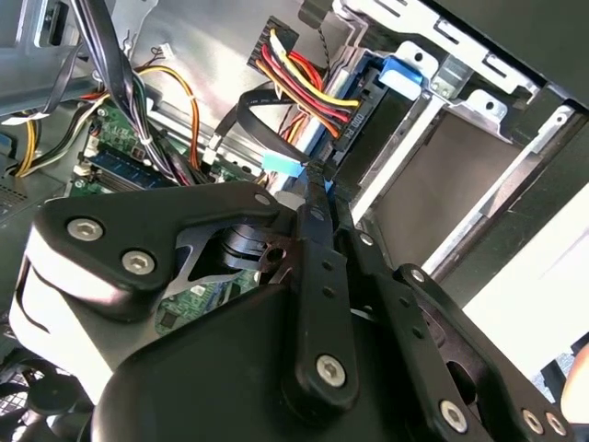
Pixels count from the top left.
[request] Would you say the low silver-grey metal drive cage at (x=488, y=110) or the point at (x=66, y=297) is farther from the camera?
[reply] The low silver-grey metal drive cage at (x=488, y=110)
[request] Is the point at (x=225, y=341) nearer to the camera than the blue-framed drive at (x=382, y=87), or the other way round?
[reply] The point at (x=225, y=341)
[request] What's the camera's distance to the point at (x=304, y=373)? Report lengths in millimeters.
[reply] 60 mm
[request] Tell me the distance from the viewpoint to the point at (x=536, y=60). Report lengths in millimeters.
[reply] 125 mm
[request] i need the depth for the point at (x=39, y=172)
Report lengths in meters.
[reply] 0.330 m
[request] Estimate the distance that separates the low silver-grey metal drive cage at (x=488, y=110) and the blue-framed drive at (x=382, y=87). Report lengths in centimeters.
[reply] 4.4 cm
